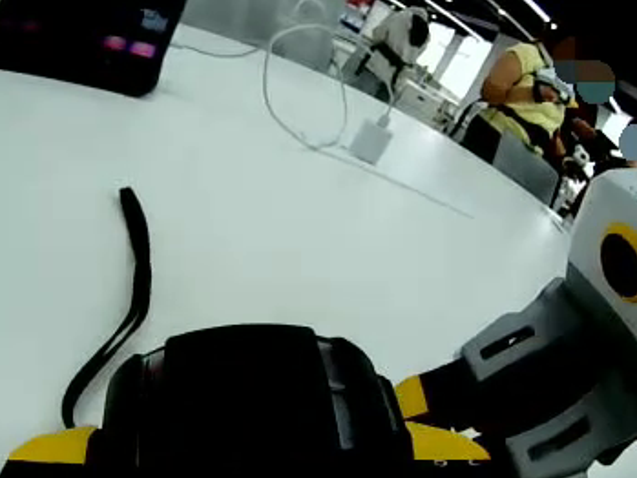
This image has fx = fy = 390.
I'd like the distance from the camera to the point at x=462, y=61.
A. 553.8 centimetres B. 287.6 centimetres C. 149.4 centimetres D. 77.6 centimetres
A
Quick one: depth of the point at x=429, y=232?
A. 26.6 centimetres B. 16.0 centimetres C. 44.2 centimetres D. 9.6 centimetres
C
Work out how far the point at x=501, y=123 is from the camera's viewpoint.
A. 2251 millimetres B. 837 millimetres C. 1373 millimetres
C
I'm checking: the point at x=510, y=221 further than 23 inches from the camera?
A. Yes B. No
A
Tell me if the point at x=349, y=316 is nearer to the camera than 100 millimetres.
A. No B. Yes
A
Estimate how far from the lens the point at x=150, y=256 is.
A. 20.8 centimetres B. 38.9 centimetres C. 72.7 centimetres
A
